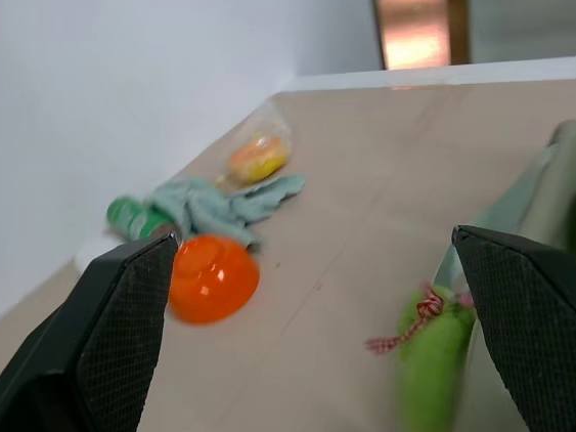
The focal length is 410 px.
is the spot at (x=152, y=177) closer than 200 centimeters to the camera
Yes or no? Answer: yes
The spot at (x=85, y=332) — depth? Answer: Around 5.9 centimeters.
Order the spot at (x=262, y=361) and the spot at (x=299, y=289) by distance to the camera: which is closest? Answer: The spot at (x=262, y=361) is closer.
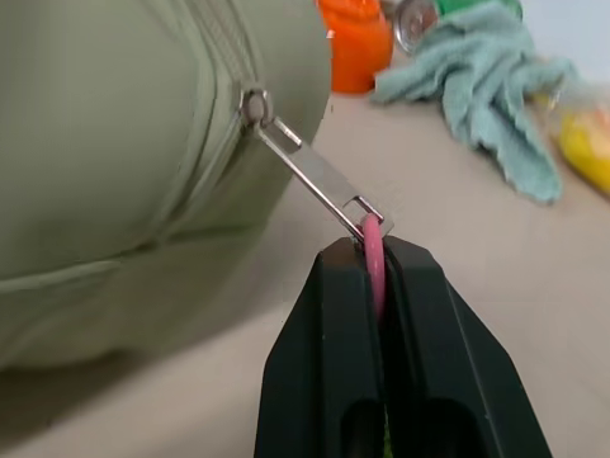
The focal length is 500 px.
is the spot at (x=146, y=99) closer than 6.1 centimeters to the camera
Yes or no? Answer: no
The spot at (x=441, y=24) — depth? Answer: Around 43.0 centimeters.
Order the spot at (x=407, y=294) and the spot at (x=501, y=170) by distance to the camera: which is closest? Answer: The spot at (x=407, y=294) is closer.
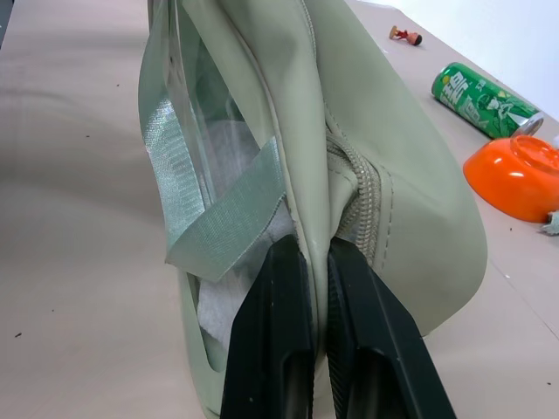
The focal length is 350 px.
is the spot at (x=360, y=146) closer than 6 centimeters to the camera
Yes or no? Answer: no
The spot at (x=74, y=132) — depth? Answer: Around 29.2 centimeters.
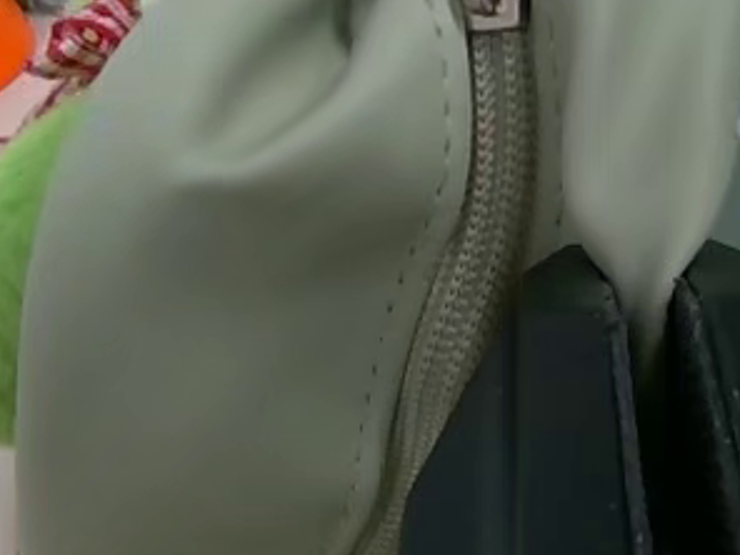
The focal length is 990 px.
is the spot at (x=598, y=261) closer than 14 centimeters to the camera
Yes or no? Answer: yes
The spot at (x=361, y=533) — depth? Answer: Around 10.9 centimeters.
